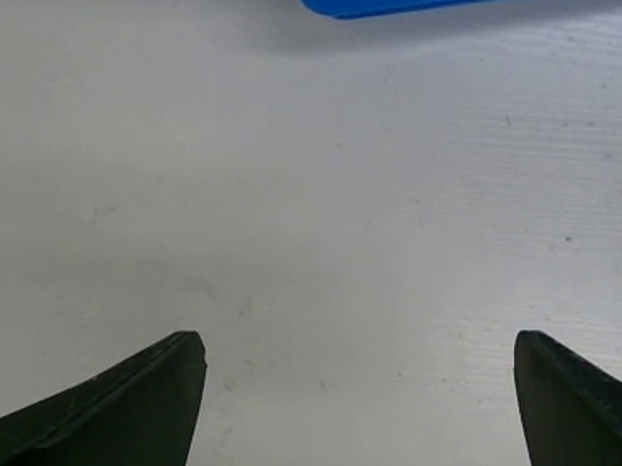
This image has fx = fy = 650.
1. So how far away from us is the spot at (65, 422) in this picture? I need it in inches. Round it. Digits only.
4
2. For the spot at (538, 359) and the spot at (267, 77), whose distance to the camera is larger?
spot at (267, 77)
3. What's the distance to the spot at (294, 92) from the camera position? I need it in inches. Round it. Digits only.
14
